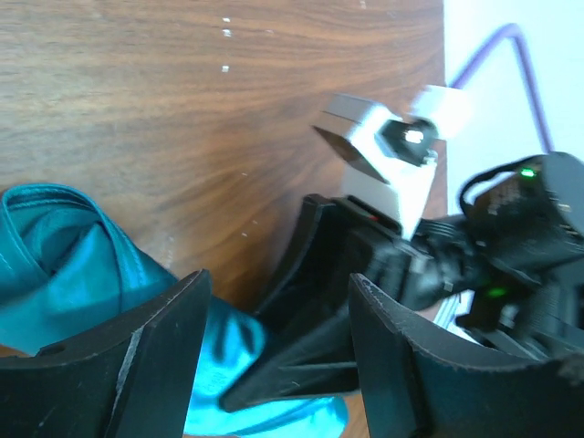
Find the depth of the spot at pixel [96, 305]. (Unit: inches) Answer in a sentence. It's roughly 5.1in from the lens.
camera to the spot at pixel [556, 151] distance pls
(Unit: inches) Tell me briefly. Somewhere near 7.4in.
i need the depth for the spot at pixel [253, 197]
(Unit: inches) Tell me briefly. 9.0in from the camera.
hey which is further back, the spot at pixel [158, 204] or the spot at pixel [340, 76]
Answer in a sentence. I'd go with the spot at pixel [340, 76].
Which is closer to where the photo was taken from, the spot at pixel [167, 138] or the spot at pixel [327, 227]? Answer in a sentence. The spot at pixel [167, 138] is in front.
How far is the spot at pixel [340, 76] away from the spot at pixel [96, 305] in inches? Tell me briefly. Close to 9.9in.
